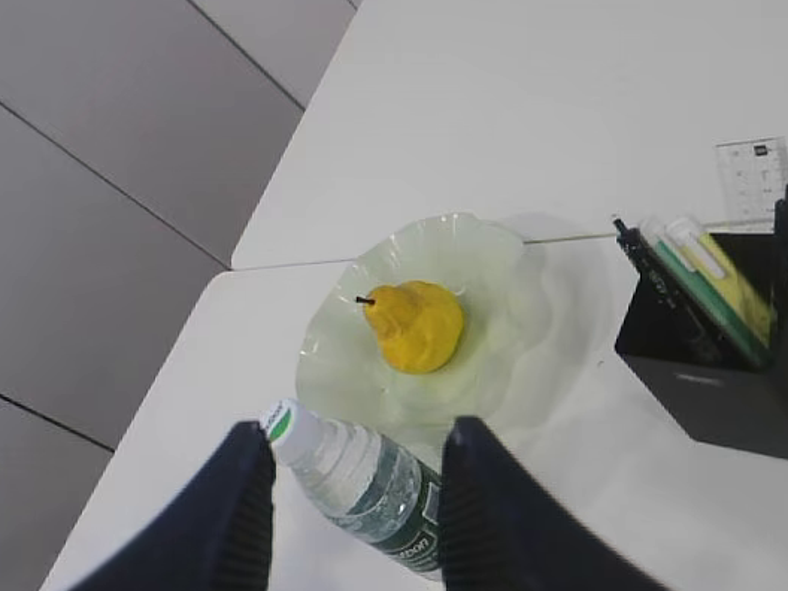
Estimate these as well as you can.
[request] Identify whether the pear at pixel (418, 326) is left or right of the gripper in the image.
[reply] Right, no doubt.
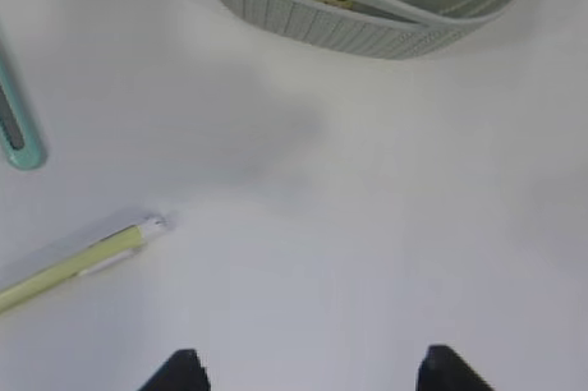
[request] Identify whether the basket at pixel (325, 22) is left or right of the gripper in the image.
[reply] Right, no doubt.
